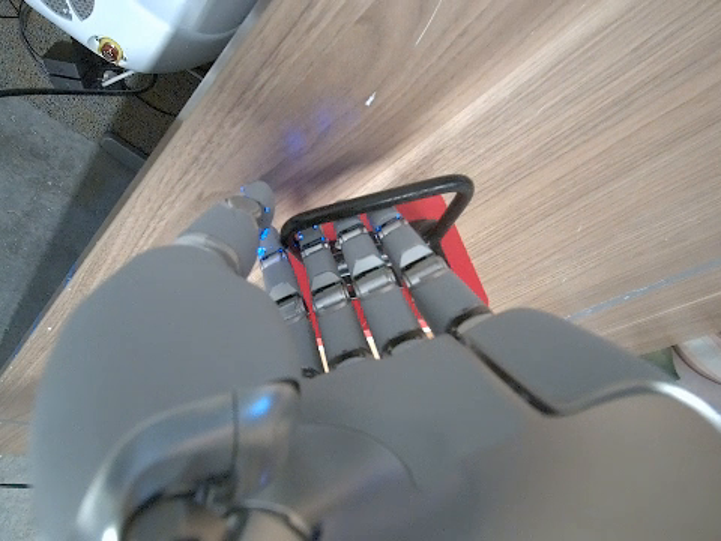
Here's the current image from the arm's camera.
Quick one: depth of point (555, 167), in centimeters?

About 25.8 centimeters.

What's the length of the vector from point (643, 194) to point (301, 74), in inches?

About 11.2 inches.

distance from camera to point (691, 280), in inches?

About 17.5 inches.

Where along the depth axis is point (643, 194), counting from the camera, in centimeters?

About 30.3 centimeters.

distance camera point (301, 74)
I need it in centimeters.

About 16.8 centimeters.

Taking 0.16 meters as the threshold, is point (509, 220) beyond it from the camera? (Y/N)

Y.

